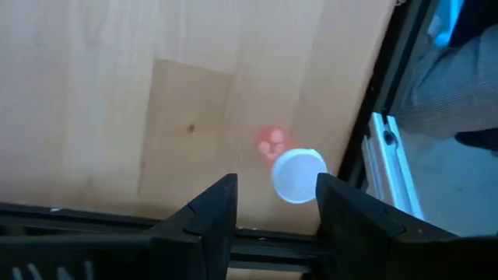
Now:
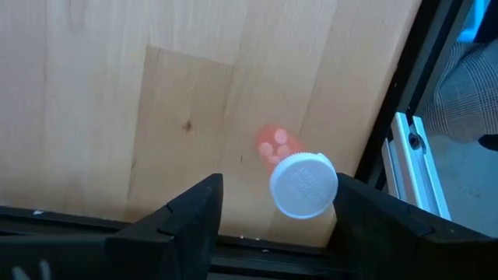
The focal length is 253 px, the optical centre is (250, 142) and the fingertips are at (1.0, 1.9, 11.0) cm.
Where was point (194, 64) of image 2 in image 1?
[197, 74]
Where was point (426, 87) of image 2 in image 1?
[397, 90]
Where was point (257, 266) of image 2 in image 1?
[255, 252]
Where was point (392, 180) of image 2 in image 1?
[371, 173]
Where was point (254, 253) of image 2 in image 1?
[252, 241]
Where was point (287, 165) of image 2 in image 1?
[284, 161]
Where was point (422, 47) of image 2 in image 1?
[393, 56]
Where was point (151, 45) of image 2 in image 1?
[158, 58]
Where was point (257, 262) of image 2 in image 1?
[256, 248]
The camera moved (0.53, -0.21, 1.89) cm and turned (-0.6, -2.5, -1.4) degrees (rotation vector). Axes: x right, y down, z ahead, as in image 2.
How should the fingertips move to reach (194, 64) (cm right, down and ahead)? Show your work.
Same point in image 1: (197, 74)
Lens distortion: small
Without the rotation = (197, 74) rotated by (0.6, 2.5, 1.4) degrees = (210, 71)
Parallax in x = 210 - 194 = 16 px
Pixels from centre = 210 - 250 = -40 px
Depth = (focal length * move right - pixels from centre * move ahead) / parallax = (253 * 0.53 - (-40) * 1.89) / 16 = (134.09 - (-75.6)) / 16 = 209.69 / 16 = 13.1 cm
Right of the camera = (x - centre x) * depth / focal length = (194 - 250) * 13.1 / 253 = -2.9 cm
Down from the camera = (y - centre y) * depth / focal length = (64 - 142) * 13.1 / 253 = -4.0 cm
From the fingertips = (right, down, depth) - fingertips = (-2.9, -4.0, 13.1) - (1.0, 1.9, 11.0) = (-3.9, -5.9, 2.1) cm
Between the fingers? no
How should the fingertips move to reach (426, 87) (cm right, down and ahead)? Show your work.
Same point in image 1: (397, 90)
Lens distortion: small
Without the rotation = (397, 90) rotated by (0.6, 2.5, 1.4) degrees = (414, 90)
Parallax in x = 414 - 426 = -12 px
Pixels from centre = 414 - 250 = 164 px
Depth = (focal length * move right - pixels from centre * move ahead) / parallax = (253 * 0.53 - 164 * 1.89) / (-12) = (134.09 - 309.96) / (-12) = -175.87 / (-12) = 14.7 cm
Right of the camera ≈ 10.4 cm
Down from the camera ≈ -3.2 cm
From the fingertips = (right, down, depth) - fingertips = (10.4, -3.2, 14.7) - (1.0, 1.9, 11.0) = (9.4, -5.1, 3.7) cm
Between the fingers? no
